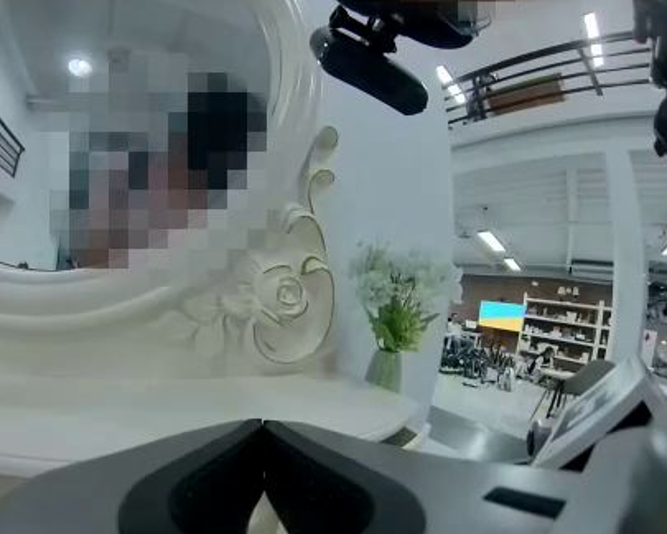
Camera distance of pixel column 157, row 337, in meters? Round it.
around 0.18m
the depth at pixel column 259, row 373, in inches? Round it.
around 10in
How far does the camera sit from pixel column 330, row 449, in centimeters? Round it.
around 7cm
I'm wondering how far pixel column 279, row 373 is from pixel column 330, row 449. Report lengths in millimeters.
around 213mm
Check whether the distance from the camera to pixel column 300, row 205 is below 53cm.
yep
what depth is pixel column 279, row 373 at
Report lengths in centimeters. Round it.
around 27cm
